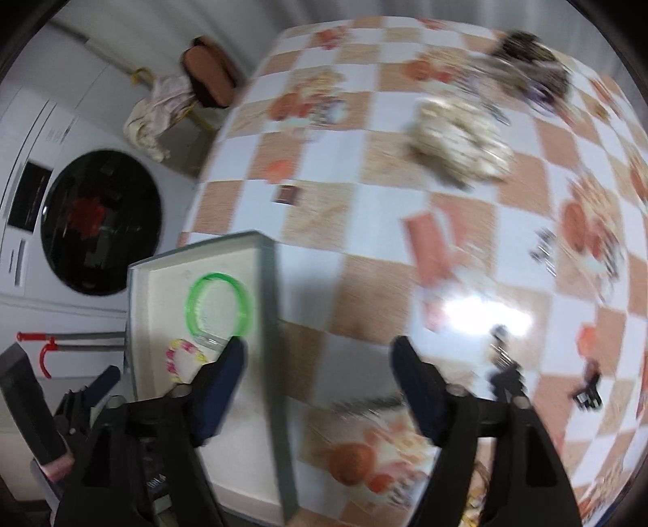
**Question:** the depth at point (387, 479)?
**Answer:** 16.2 centimetres

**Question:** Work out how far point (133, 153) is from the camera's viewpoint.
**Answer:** 61.5 centimetres

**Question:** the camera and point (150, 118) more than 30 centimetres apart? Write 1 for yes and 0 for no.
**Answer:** 1

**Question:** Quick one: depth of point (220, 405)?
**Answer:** 8.1 centimetres

